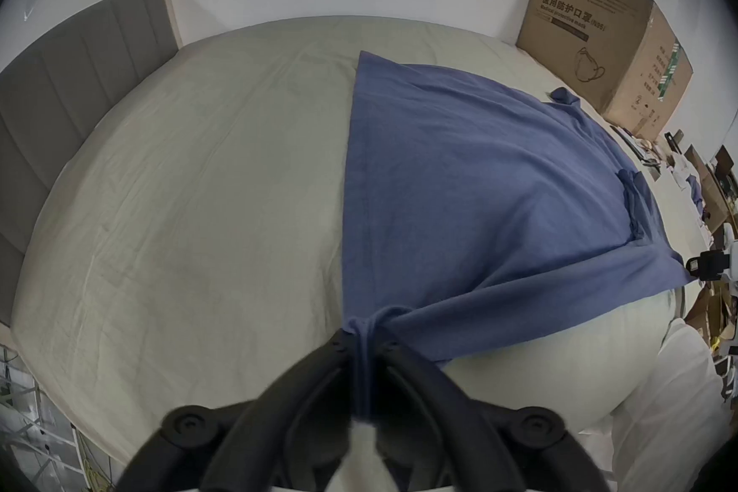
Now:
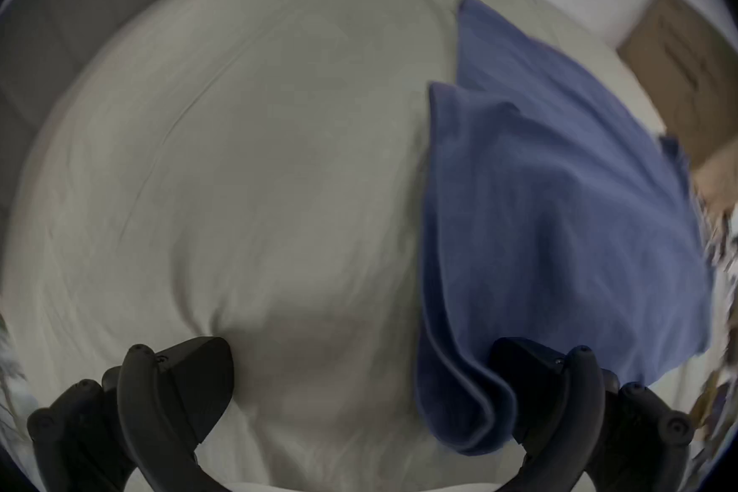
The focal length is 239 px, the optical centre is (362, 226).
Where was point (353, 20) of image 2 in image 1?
[305, 98]
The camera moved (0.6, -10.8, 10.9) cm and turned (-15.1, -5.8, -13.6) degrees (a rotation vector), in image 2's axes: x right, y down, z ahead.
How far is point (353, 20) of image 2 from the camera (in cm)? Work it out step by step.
Same point in image 1: (305, 98)
Lens distortion: too large to triangulate
Depth by eye ≈ 12.2 cm
